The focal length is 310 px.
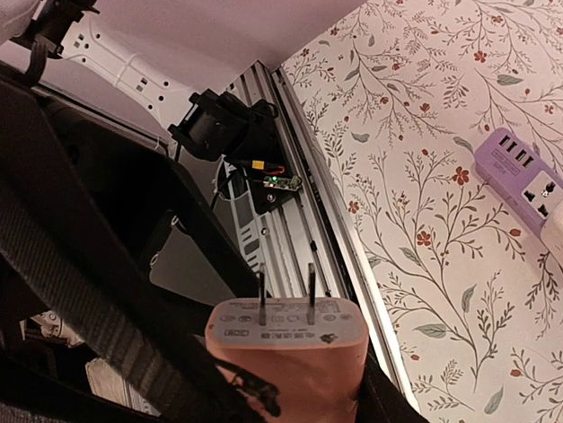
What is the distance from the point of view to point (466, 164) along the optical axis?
0.280 metres

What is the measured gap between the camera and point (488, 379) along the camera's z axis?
8.29 inches

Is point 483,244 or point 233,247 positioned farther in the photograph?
point 483,244

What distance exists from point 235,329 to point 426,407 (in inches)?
10.94

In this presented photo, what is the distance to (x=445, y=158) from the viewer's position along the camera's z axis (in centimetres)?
29.6

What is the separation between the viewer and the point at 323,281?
0.350 metres

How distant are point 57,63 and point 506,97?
70.4 cm

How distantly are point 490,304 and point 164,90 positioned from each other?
414mm

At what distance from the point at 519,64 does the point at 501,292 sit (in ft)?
0.854

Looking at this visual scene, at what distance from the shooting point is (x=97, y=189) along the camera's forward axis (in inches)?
3.53

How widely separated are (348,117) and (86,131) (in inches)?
14.37

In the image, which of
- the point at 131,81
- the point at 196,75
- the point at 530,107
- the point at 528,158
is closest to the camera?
the point at 528,158

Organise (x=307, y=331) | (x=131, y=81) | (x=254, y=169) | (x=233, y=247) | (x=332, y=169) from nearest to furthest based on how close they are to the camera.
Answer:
(x=307, y=331) < (x=233, y=247) < (x=131, y=81) < (x=332, y=169) < (x=254, y=169)

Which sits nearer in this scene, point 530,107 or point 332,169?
point 530,107

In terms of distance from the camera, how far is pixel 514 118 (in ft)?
0.832

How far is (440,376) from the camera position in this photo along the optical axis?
0.240m

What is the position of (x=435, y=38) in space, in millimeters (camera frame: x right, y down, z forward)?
(208, -234, 334)

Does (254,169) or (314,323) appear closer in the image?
(314,323)

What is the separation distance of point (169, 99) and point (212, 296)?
0.969 feet

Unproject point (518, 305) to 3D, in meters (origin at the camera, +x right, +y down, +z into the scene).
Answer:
(0.218, 0.087, 0.214)

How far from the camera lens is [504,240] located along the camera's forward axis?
0.239 metres

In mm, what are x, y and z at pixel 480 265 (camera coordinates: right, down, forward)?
(190, 52, 248)

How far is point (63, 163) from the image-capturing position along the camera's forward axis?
0.037 m
